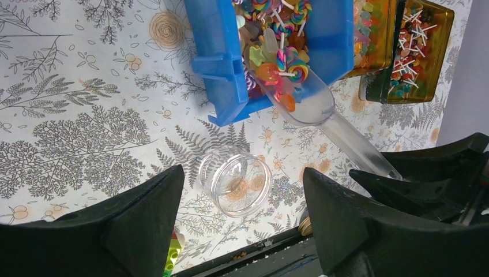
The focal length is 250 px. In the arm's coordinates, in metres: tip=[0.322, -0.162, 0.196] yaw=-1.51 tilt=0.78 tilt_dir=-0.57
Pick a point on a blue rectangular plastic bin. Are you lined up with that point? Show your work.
Blue rectangular plastic bin: at (218, 63)
Where the gripper would land if lowered vertically: (166, 121)
Error right in the picture: about 0.030 m
Error up in the picture: about 0.066 m
Picture right, in the arm's axes = (cos(yaw), sin(yaw)) = (cos(-1.51), sin(-1.51)) = (0.061, -0.998)
Picture up, in the arm's axes = (-sin(yaw), cos(yaw)) = (0.998, 0.061)
Move = error right * picture right + error up * picture up = 0.030 * (0.061, -0.998) + 0.066 * (0.998, 0.061) = (0.068, -0.026) m
Goal = tip + move = (0.322, -0.162) + (0.068, -0.026) = (0.390, -0.188) m
Length of the move = sqrt(0.068^2 + (-0.026)^2) = 0.073 m
Lined up (within 0.02 m)? 0.073 >= 0.02, so no
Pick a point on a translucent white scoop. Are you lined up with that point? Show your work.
Translucent white scoop: at (315, 113)
Where the gripper would land if lowered vertically: (166, 121)
Error right in the picture: about 0.131 m
Error up in the picture: about 0.016 m
Picture right, in the arm's axes = (cos(yaw), sin(yaw)) = (cos(-1.51), sin(-1.51)) = (0.061, -0.998)
Picture up, in the arm's axes = (-sin(yaw), cos(yaw)) = (0.998, 0.061)
Move = error right * picture right + error up * picture up = 0.131 * (0.061, -0.998) + 0.016 * (0.998, 0.061) = (0.024, -0.130) m
Goal = tip + move = (0.322, -0.162) + (0.024, -0.130) = (0.346, -0.292) m
Length of the move = sqrt(0.024^2 + (-0.130)^2) = 0.132 m
Lined up (within 0.02 m)? 0.132 >= 0.02, so no
